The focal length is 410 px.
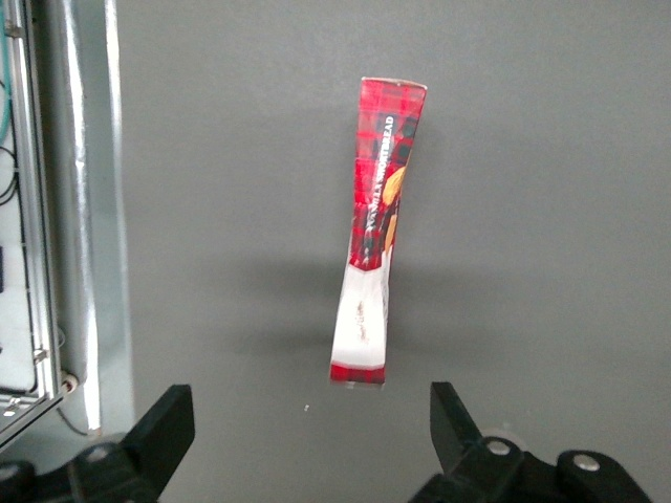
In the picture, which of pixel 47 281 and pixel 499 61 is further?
pixel 47 281

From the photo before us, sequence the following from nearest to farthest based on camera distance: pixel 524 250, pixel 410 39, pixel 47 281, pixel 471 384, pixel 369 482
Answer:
pixel 410 39, pixel 524 250, pixel 471 384, pixel 369 482, pixel 47 281

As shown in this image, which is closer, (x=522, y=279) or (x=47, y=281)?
(x=522, y=279)

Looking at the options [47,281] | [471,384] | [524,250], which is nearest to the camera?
[524,250]

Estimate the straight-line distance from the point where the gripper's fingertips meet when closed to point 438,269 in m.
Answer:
0.242

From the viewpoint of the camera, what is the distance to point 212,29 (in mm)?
342

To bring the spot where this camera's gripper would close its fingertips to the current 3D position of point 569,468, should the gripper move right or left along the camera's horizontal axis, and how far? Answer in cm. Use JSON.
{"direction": "right", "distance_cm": 6.6}

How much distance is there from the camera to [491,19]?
12.98 inches

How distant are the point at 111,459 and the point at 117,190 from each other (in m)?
0.336

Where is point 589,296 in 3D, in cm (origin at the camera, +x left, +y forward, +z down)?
(-23.4, 37.6, 3.6)

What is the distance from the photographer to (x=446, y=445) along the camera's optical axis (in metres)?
0.125

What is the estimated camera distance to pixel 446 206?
1.197 feet

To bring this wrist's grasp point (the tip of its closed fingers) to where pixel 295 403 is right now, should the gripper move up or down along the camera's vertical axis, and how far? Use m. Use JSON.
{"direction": "down", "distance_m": 0.099}

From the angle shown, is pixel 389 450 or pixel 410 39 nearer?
pixel 410 39

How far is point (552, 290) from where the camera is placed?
377mm

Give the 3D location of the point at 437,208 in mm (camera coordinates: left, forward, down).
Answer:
(-89, 365, -44)

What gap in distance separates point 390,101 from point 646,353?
0.349 m

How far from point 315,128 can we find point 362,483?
14.47 inches

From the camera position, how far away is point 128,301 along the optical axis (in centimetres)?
40.5

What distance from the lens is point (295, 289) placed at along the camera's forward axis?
389mm

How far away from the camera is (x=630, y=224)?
0.360 meters

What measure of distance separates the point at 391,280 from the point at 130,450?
0.293 meters

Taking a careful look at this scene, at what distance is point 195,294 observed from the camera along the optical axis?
39.9 cm

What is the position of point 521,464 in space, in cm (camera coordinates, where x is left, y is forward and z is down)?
(-4.4, 9.7, 5.0)

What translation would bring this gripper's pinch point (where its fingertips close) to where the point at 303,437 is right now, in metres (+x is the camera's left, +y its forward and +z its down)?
(0.025, 0.262, 0.137)

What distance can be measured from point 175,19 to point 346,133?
173mm

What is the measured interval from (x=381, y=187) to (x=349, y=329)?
10.3 centimetres
